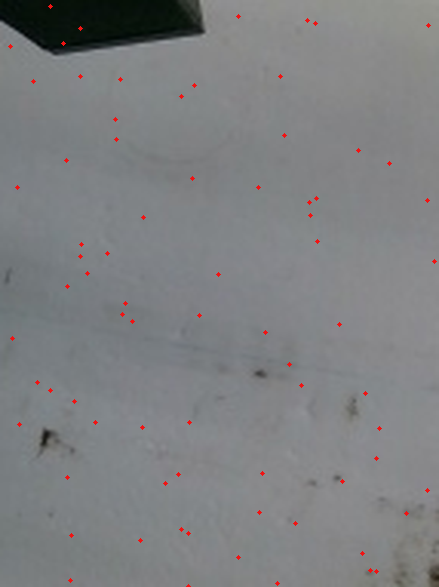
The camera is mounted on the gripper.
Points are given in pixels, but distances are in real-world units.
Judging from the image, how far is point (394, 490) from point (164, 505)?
about 0.075 m
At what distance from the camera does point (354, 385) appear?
about 0.220 m
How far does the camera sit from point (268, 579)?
about 0.216 m
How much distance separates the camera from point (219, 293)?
about 0.225 m
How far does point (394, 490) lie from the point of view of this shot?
about 0.216 m
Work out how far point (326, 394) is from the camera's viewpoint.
about 0.220 m
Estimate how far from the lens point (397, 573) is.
about 0.213 m
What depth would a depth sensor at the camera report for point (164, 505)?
about 0.220 m
